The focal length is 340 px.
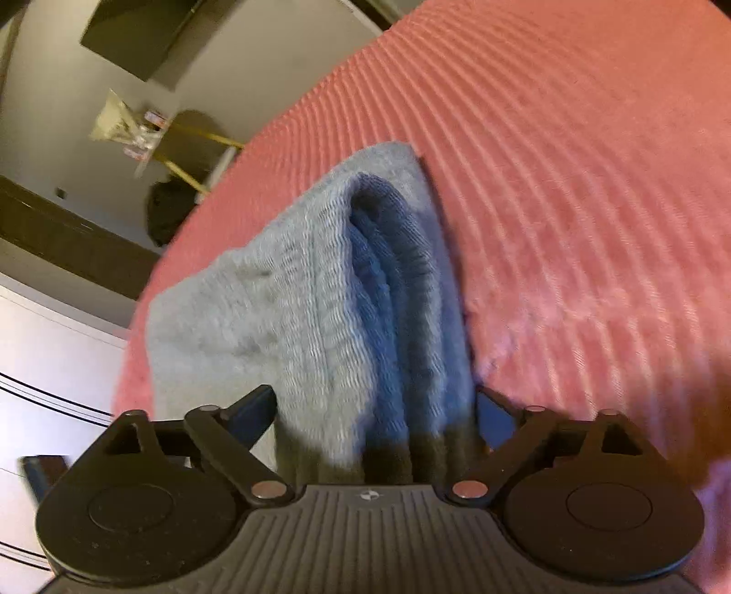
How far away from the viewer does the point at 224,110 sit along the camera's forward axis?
60.95 inches

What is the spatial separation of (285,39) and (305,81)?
0.896 ft

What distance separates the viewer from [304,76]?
146.1cm

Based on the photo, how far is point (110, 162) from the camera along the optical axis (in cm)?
163.3

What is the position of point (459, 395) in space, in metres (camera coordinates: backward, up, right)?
(-0.120, -0.030, 0.031)

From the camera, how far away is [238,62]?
1.315 m

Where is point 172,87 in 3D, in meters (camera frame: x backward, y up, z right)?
(-1.335, 1.252, -1.119)

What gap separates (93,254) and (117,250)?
33.0 centimetres

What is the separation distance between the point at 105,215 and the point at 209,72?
5.033ft

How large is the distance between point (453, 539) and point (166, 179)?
2.509 metres

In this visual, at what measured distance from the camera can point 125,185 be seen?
1839 millimetres

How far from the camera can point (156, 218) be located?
1.736 metres

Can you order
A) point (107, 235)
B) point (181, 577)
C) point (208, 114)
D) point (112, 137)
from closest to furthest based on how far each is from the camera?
point (181, 577), point (112, 137), point (208, 114), point (107, 235)

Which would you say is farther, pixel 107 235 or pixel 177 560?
pixel 107 235

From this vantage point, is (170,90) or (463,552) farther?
(170,90)

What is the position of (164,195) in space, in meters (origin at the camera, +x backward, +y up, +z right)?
(-1.733, 0.732, -1.301)

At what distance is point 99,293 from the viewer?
9.383 ft

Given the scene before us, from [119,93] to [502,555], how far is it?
231.9cm

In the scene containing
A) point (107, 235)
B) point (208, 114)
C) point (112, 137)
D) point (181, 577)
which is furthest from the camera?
point (107, 235)

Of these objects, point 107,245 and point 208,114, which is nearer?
point 208,114

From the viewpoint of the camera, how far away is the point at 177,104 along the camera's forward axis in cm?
144.1

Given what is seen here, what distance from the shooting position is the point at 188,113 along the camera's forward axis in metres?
1.509

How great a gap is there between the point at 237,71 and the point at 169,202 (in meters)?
0.888
